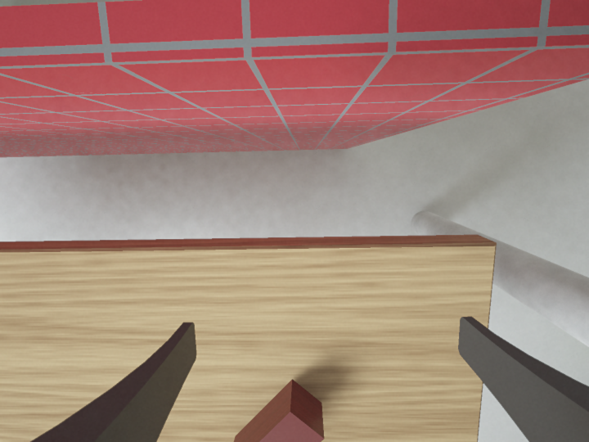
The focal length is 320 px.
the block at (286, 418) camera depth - 22 centimeters
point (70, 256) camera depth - 24 centimeters
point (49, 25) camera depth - 12 centimeters
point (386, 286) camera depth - 24 centimeters
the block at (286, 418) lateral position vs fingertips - Left 2 centimeters
